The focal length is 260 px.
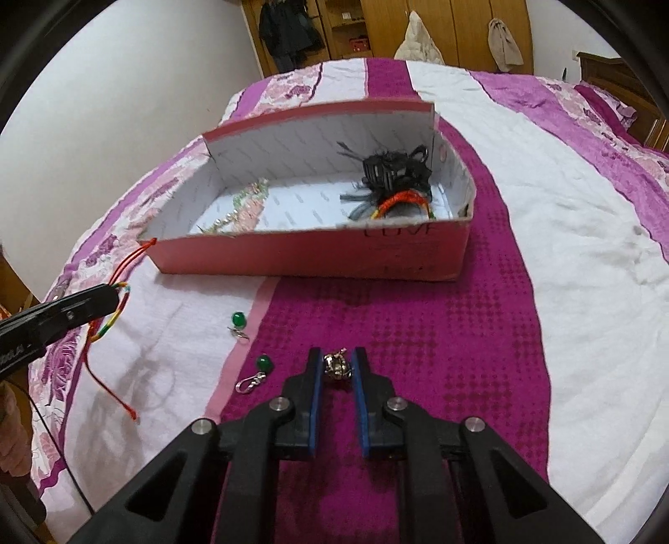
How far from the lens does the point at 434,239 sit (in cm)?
13.3

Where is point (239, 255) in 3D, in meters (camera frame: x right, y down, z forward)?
(-0.066, -0.024, 0.168)

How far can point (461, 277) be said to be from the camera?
154 millimetres

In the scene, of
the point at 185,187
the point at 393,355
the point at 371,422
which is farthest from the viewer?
the point at 185,187

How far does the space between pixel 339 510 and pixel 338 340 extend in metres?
0.092

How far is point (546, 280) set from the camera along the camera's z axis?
0.133 metres

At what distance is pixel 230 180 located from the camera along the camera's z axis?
0.986 feet

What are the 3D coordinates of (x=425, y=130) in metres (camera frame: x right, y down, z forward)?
(0.089, -0.158, 0.206)

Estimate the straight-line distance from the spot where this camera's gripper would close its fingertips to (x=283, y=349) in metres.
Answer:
0.035

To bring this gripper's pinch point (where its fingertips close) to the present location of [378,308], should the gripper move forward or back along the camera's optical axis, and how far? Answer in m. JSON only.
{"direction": "forward", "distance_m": 0.023}

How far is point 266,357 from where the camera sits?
137 mm

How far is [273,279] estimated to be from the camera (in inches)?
7.15

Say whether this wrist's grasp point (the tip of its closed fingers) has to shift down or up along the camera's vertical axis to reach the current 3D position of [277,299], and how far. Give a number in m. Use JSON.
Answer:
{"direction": "up", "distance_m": 0.030}

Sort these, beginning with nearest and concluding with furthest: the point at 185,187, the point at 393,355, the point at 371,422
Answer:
1. the point at 371,422
2. the point at 393,355
3. the point at 185,187

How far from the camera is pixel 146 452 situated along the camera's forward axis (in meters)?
0.107

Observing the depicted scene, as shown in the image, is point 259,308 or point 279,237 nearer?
point 279,237

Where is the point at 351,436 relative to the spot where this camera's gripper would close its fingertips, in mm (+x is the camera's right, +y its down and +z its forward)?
(7, 32, -23)

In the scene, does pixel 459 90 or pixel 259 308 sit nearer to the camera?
pixel 259 308

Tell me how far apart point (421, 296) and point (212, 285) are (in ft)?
0.513

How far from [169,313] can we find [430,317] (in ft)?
0.638

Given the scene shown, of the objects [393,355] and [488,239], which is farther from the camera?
[488,239]

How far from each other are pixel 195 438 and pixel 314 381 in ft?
0.156

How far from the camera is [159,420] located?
122 millimetres

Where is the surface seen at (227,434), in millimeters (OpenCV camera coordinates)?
(-32, 42, 62)

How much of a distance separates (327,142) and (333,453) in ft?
0.902

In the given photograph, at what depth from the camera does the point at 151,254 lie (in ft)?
0.628

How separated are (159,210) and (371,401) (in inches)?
10.19
